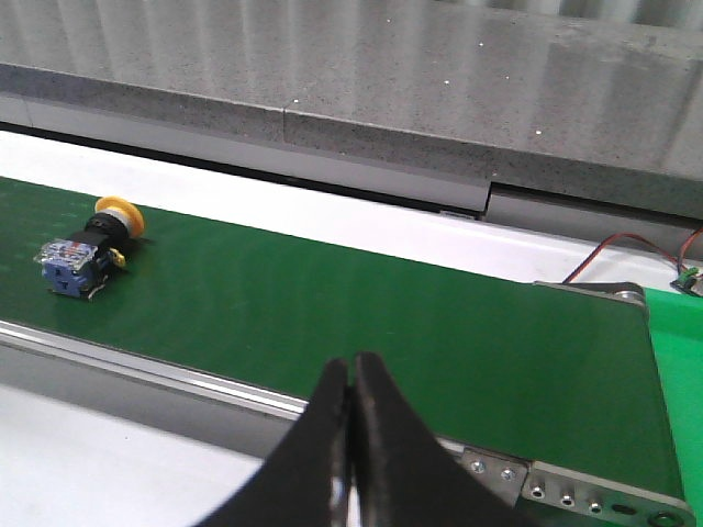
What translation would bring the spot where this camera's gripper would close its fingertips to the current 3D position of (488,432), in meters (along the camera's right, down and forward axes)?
(0.074, 0.067, 0.181)

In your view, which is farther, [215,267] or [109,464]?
[215,267]

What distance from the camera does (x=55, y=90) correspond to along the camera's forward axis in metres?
0.649

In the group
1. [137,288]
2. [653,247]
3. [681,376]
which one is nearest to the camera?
[137,288]

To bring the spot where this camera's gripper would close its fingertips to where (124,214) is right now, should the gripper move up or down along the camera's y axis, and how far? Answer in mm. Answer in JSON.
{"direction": "up", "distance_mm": 59}

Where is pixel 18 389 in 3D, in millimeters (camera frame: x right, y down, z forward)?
(-234, 98, 388)

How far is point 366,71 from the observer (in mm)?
694

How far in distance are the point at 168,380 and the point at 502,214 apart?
39.7 centimetres

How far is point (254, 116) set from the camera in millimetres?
591

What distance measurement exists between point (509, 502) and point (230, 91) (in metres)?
0.501

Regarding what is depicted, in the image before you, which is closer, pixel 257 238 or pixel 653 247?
pixel 257 238

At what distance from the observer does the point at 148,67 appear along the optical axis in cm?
66.3

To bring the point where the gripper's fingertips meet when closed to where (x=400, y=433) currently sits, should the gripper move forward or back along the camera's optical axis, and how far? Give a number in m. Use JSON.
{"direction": "back", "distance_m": 0.035}

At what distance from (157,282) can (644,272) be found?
0.448 meters

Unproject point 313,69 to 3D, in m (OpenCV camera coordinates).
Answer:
(-0.044, -0.230, 0.688)

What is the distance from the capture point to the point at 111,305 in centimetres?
36.4

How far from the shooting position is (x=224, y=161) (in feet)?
2.116

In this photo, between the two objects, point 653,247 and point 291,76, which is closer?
point 653,247

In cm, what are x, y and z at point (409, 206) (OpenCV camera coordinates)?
(7.0, -5.0, 61.7)

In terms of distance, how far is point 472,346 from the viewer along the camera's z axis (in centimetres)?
34.8

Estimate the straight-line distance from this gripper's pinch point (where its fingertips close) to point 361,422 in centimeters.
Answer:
2.8

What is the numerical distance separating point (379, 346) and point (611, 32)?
83.1 cm

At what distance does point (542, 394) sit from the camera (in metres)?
0.320

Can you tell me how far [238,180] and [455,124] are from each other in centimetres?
25.6

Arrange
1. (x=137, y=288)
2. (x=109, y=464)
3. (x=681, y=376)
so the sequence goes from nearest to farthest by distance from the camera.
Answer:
(x=109, y=464)
(x=137, y=288)
(x=681, y=376)

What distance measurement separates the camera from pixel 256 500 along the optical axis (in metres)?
0.065

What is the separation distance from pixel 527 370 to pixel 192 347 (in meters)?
0.208
